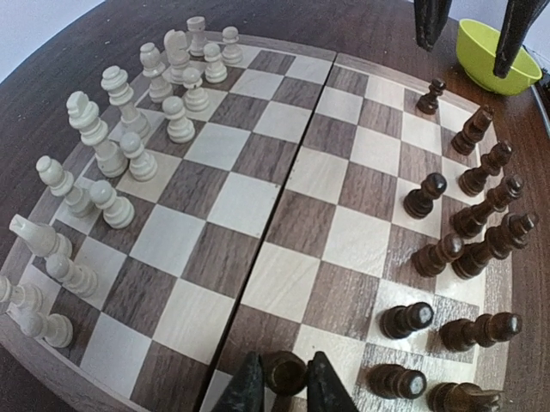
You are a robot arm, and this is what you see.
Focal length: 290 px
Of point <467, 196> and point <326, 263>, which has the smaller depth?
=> Point <326, 263> is nearer the lens.
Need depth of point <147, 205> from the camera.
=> About 139 mm.
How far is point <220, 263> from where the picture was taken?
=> The depth is 127 mm.
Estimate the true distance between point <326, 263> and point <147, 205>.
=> My estimate is 95 mm.
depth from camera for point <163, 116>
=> Roughly 170 mm from the viewpoint.
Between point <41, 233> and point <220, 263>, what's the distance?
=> My estimate is 88 mm.
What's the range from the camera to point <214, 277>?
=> 124 mm or so.
